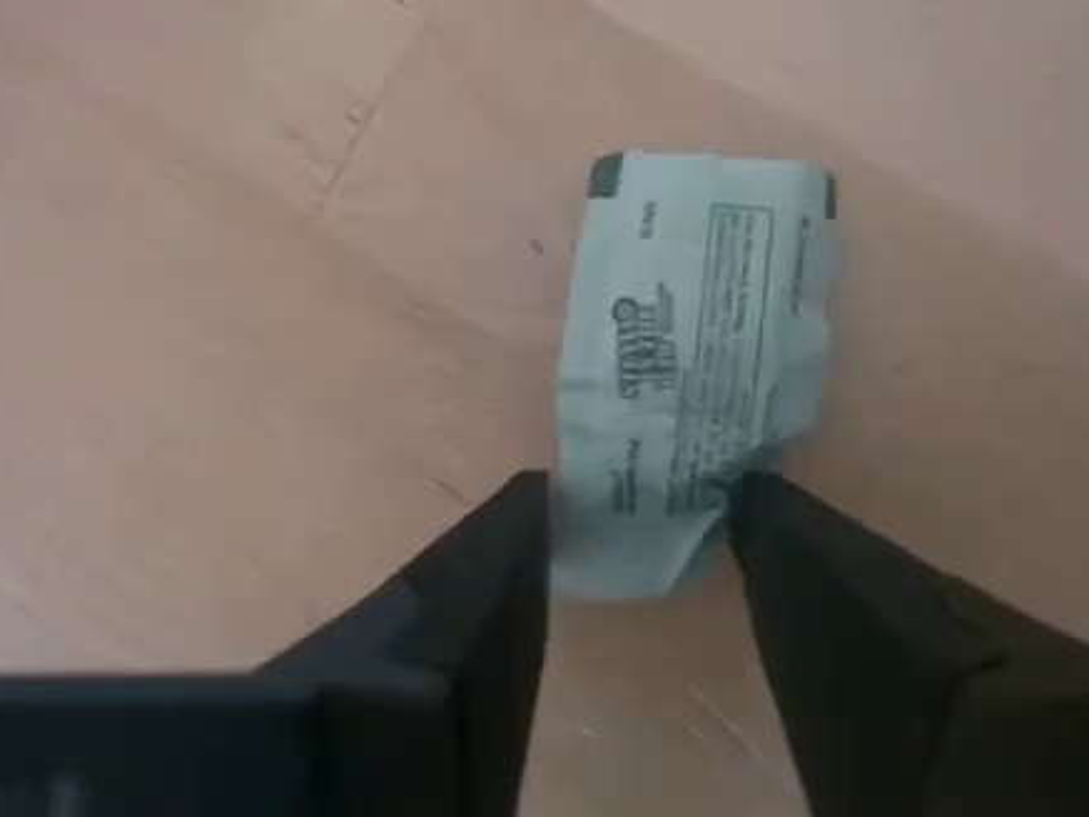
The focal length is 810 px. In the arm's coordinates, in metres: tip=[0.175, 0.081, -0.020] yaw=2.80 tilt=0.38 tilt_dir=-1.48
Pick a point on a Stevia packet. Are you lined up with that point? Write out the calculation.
Stevia packet: pixel (696, 344)
Where the gripper would land: (660, 506)
Error right in the picture ~ 0.005 m
Error up in the picture ~ 0.021 m
Picture right, in the arm's axes = (cos(yaw), sin(yaw)) = (cos(2.80), sin(2.80)) = (-0.942, 0.335)
Picture up, in the arm's axes = (-sin(yaw), cos(yaw)) = (-0.335, -0.942)
Move = error right * picture right + error up * picture up = 0.005 * (-0.942, 0.335) + 0.021 * (-0.335, -0.942) = (-0.012, -0.018) m
New position = tip + move = (0.175, 0.081) + (-0.012, -0.018) = (0.163, 0.063) m
Length of the move = sqrt((-0.012)**2 + (-0.018)**2) = 0.022 m
Lined up (within 0.02 m)? 0.022 >= 0.02, so no
